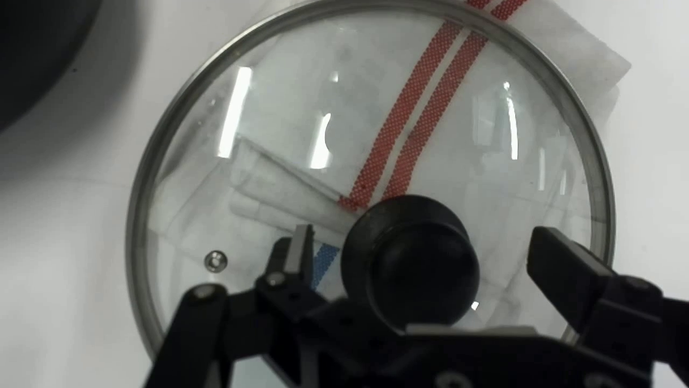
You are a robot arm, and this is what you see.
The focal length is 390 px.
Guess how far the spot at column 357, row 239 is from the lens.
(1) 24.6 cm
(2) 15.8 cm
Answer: (2) 15.8 cm
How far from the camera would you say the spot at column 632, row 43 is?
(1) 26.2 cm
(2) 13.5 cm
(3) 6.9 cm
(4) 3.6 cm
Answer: (1) 26.2 cm
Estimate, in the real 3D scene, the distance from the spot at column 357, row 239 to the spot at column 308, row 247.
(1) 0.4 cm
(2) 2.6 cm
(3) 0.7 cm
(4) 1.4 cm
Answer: (2) 2.6 cm
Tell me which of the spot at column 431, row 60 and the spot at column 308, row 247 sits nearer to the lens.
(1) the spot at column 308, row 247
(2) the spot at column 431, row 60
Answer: (1) the spot at column 308, row 247
